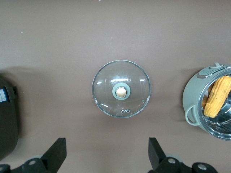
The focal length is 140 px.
Side to side, the width of the lid located at <121, 89> is about 240 millimeters.
The camera's distance to the lid located at <121, 89> comes out to 562 millimeters.
